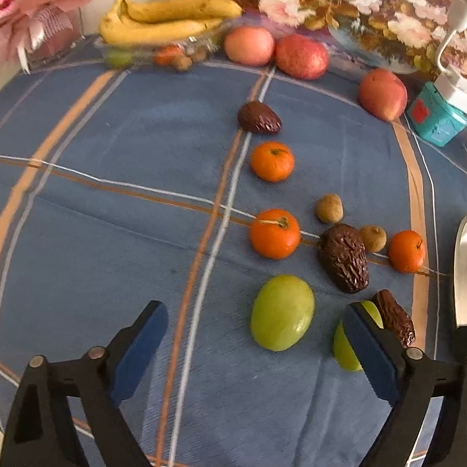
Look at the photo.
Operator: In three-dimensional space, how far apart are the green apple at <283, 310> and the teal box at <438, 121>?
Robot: About 0.360 meters.
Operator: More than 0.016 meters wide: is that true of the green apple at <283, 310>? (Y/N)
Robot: Y.
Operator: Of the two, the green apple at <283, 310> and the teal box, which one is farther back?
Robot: The teal box.
